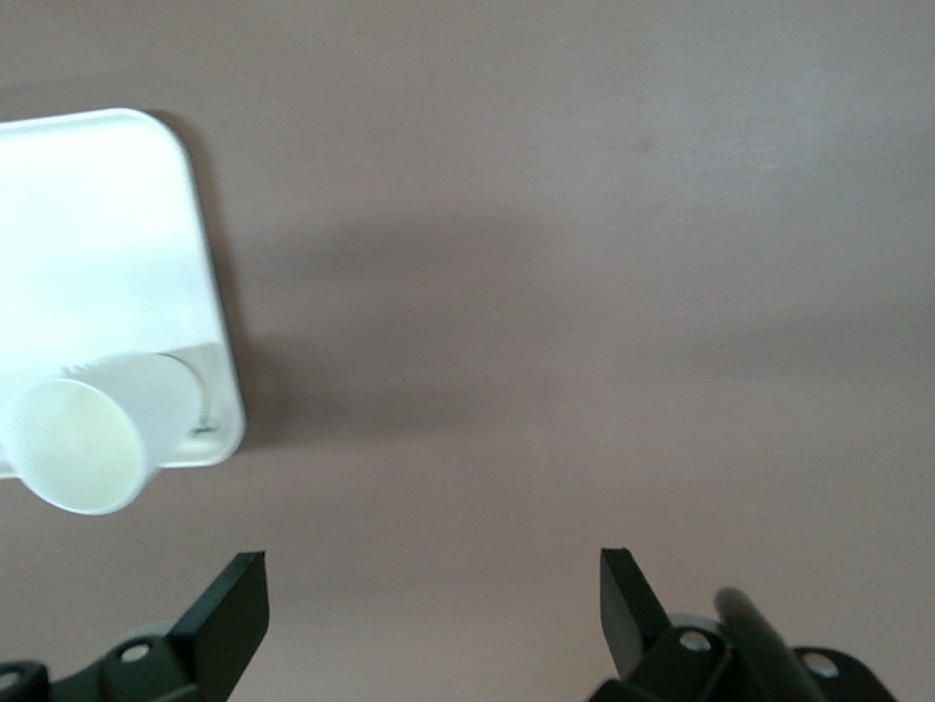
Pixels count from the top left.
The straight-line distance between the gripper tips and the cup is 10.1 in.
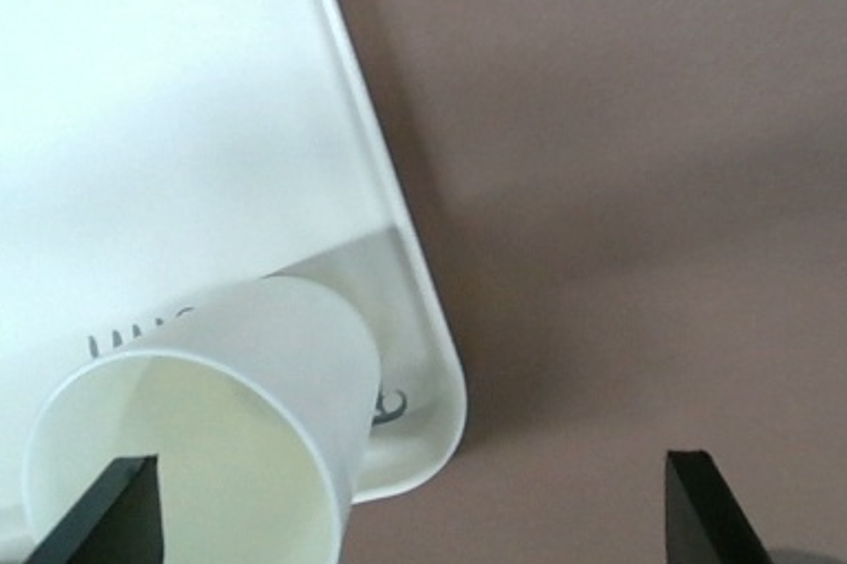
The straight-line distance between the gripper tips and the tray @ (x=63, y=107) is 6.7 in.
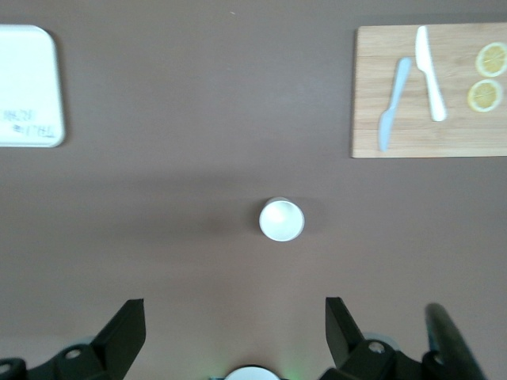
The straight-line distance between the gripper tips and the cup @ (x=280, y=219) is 15.4 in.
